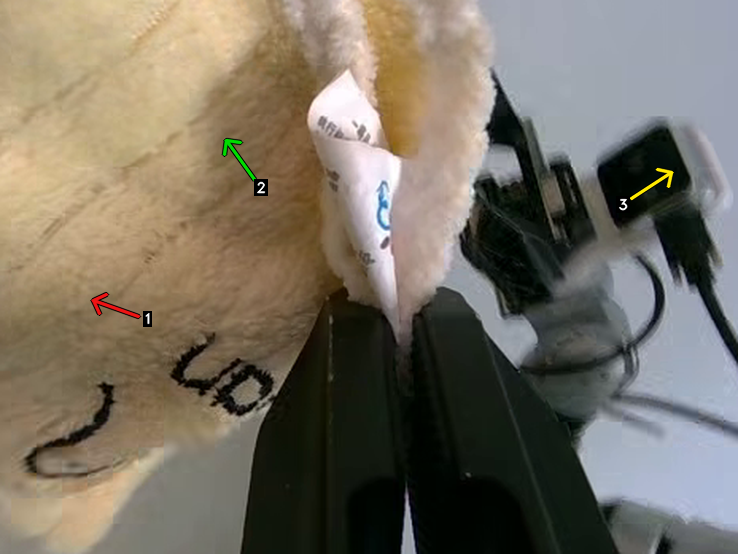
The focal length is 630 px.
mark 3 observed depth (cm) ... 28.6
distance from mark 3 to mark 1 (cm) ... 26.8
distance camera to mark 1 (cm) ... 8.9
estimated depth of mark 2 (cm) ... 9.0
